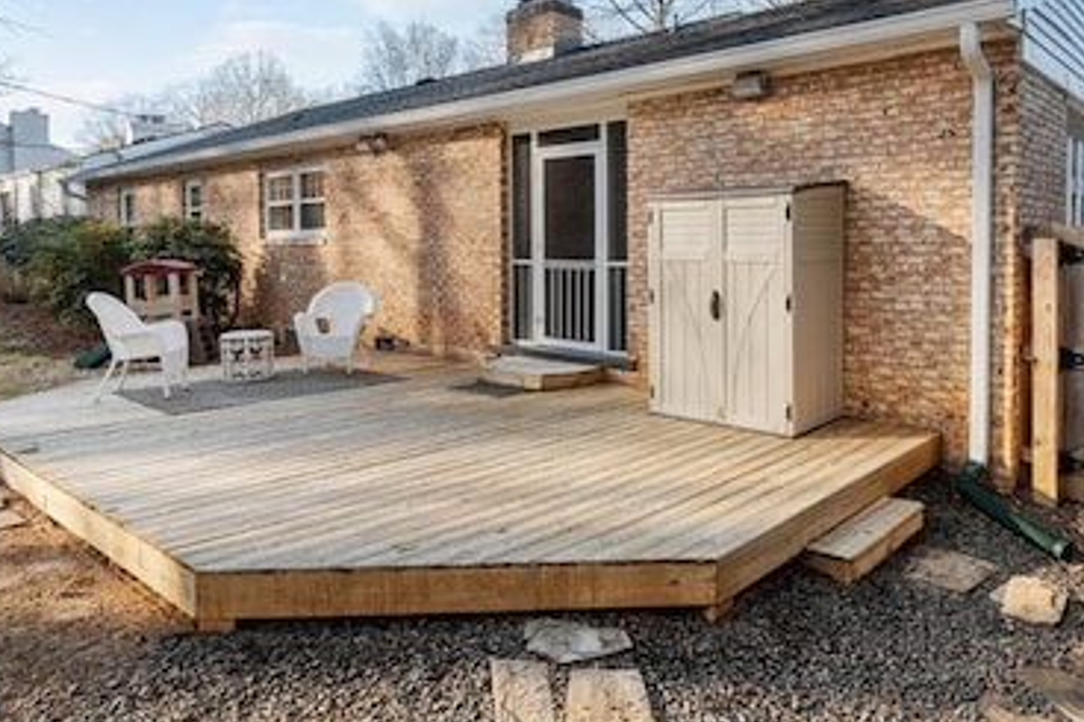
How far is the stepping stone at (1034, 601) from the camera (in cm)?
410.2
